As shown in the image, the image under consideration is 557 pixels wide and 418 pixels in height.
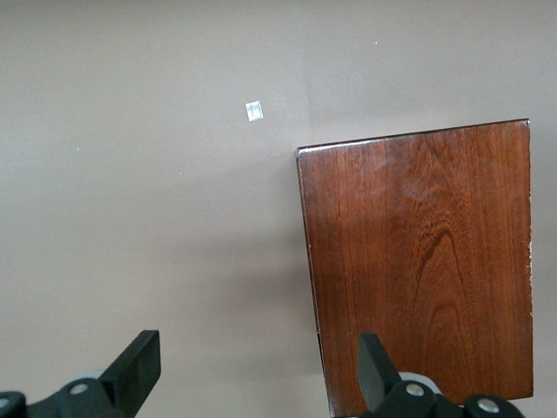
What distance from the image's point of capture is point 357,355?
0.409 meters

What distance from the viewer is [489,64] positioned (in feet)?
1.815

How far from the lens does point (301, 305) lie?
0.621 m

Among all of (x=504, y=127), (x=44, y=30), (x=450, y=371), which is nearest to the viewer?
(x=504, y=127)

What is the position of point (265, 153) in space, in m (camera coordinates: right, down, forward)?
(-0.026, -0.101, 0.580)

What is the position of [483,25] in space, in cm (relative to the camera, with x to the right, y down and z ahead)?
(32.9, -30.4, 54.4)

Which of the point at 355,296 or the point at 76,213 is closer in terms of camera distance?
the point at 355,296

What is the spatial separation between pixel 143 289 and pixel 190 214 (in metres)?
0.169

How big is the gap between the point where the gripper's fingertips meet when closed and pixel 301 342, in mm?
505

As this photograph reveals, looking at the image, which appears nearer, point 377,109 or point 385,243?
point 385,243

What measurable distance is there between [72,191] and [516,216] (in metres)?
0.675

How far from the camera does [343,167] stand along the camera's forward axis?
0.374 metres

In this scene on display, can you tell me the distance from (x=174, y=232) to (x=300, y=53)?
1.230 ft

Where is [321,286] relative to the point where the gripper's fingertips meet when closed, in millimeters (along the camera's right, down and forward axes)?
(58, 24, 232)

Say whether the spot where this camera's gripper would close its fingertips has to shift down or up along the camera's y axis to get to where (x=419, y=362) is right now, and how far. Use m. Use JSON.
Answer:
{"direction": "down", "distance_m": 0.122}

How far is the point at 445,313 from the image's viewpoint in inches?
15.79

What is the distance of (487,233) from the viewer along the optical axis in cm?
38.5

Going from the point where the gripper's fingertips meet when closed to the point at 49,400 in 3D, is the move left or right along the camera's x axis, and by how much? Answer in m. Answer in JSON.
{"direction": "left", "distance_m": 0.065}

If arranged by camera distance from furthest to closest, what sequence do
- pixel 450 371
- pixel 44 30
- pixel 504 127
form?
pixel 44 30 > pixel 450 371 > pixel 504 127

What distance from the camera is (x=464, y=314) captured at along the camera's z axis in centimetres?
40.1

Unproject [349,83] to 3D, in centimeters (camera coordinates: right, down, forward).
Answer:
(11.4, -21.6, 56.0)

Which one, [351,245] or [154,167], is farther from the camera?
[154,167]

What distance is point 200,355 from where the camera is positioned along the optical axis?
64.0 cm

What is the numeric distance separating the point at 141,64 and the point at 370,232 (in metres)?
0.464

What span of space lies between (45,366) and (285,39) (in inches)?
29.48

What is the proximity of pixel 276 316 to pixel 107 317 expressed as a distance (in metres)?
0.318

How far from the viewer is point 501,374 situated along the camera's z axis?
0.414 meters
